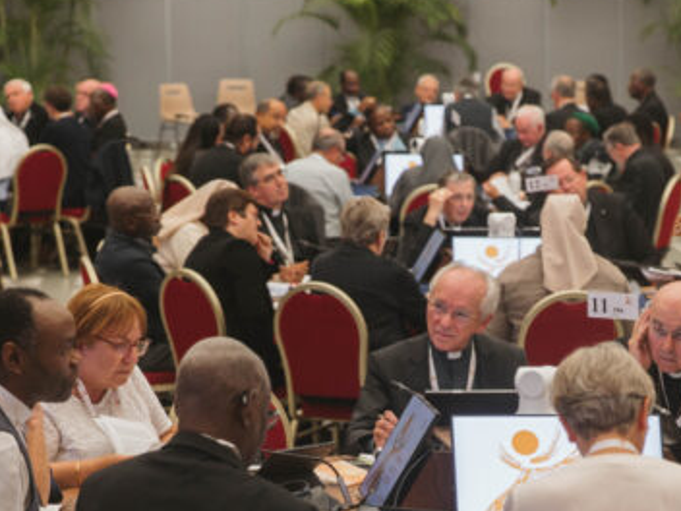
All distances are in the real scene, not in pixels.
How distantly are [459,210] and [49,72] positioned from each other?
416 inches

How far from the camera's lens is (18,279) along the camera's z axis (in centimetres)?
1109

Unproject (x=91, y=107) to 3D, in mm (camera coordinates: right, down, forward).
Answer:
(-1657, -992, 11767)

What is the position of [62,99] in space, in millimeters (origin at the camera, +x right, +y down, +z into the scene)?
(-1840, -1038, 11716)

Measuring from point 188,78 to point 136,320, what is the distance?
13961 millimetres

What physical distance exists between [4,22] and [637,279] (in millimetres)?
11099

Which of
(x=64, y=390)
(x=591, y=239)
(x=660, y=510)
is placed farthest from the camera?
(x=591, y=239)

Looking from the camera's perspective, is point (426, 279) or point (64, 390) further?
point (426, 279)

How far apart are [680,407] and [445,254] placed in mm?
2780

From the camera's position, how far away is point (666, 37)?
58.4 feet

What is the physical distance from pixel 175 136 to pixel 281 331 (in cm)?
1205

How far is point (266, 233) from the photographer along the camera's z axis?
7.65 metres

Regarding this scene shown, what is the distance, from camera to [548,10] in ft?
58.3

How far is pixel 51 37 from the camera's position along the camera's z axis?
1761 cm

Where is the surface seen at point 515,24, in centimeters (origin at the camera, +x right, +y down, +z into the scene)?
(182, -242, 1785)

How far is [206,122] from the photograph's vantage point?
10.0 metres

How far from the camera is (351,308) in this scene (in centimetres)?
585

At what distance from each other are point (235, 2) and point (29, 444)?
47.7 ft

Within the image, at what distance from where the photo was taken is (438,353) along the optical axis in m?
4.78

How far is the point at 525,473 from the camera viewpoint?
3623 mm

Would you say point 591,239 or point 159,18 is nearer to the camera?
point 591,239

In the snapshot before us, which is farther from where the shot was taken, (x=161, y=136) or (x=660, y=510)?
(x=161, y=136)

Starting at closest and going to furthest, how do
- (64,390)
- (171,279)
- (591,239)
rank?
1. (64,390)
2. (171,279)
3. (591,239)
